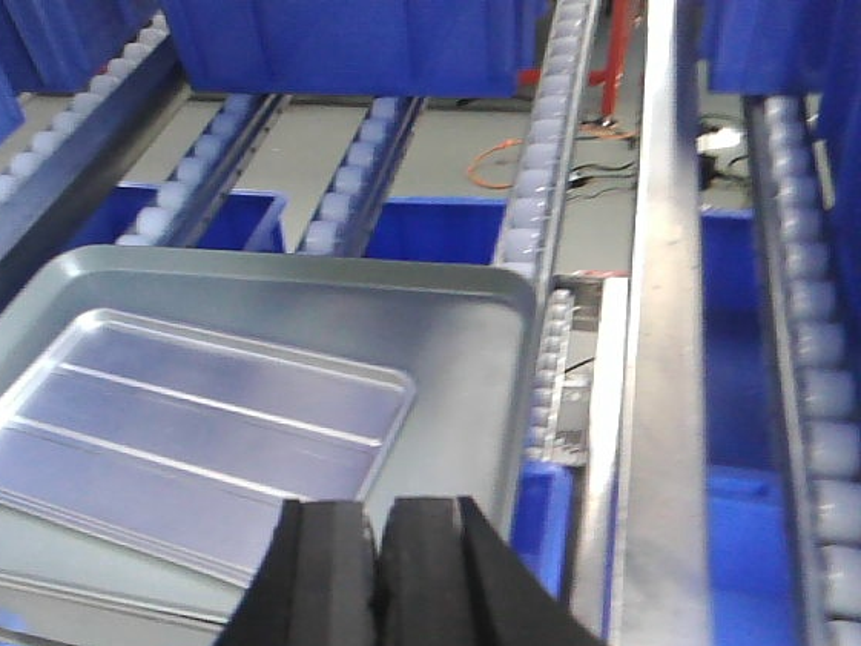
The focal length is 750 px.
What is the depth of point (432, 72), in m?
0.643
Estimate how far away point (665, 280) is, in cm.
44.5
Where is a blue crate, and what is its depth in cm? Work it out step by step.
Position in the image: (324, 46)
Edges: (178, 48), (531, 48)
Size in the image = 531 - 178 = 353 px
Physical size ≈ 31.8 cm
Depth = focal length * physical size / size in the image = 750 * 31.8 / 353 = 67.6 cm
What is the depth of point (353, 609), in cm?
8.7
